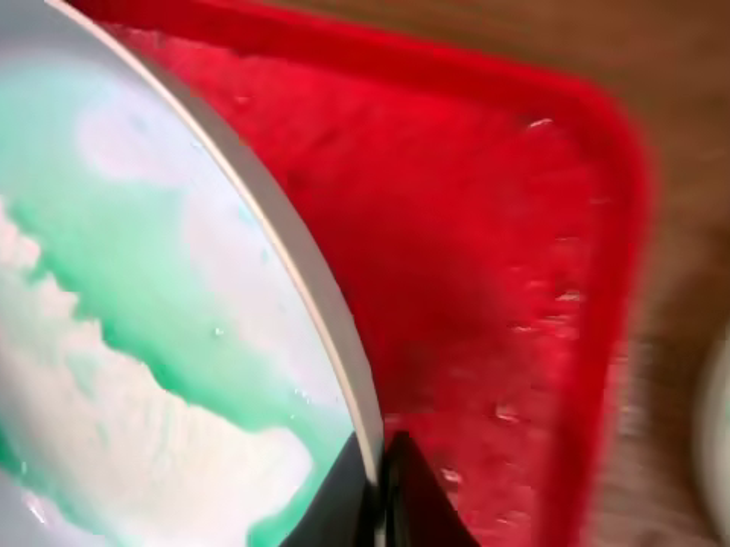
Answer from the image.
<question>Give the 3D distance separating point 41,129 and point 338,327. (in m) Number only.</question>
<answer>0.082</answer>
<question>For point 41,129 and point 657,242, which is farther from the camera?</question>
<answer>point 657,242</answer>
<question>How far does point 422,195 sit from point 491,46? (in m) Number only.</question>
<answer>0.073</answer>
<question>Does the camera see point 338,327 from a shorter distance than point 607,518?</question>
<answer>Yes.</answer>
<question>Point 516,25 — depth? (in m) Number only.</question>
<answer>0.212</answer>
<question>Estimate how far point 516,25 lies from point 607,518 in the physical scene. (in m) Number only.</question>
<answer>0.220</answer>
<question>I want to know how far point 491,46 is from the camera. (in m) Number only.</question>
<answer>0.212</answer>
